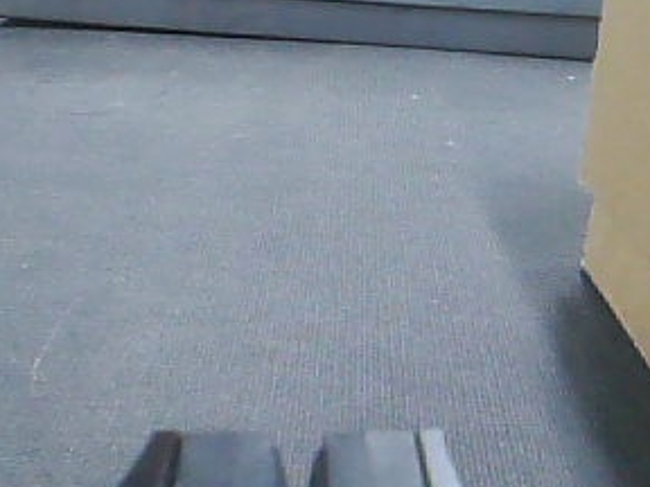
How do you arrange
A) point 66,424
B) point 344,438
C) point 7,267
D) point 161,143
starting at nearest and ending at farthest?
1. point 344,438
2. point 66,424
3. point 7,267
4. point 161,143

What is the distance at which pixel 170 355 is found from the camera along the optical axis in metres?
0.461

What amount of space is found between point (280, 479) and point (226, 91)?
0.752 meters

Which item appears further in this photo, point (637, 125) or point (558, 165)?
point (558, 165)

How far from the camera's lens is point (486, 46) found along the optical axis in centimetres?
99.8

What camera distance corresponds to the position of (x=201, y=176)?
2.170ft

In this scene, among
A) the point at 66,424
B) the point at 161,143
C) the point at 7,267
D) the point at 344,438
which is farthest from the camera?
the point at 161,143

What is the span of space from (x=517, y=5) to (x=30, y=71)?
0.428 metres

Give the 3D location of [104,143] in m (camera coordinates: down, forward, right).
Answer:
(-0.065, 0.708, -0.142)

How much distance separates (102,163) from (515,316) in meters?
0.282

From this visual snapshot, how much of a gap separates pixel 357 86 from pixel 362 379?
449 mm

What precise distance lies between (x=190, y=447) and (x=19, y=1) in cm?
94.9

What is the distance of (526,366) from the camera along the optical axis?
47.6 centimetres

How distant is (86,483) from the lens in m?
0.377

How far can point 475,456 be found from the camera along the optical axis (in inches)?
16.24

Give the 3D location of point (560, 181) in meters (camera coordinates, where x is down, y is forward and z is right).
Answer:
(-0.039, 0.698, 0.147)

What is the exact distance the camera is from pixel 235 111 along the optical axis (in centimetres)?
79.1

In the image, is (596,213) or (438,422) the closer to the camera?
(438,422)

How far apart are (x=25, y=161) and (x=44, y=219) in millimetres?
99

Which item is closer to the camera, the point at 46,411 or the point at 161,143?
the point at 46,411

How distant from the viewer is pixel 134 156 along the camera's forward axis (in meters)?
0.684

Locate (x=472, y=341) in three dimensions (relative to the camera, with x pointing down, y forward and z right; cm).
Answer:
(4.3, 49.3, 6.5)

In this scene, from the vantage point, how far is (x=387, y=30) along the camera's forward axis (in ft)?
3.256
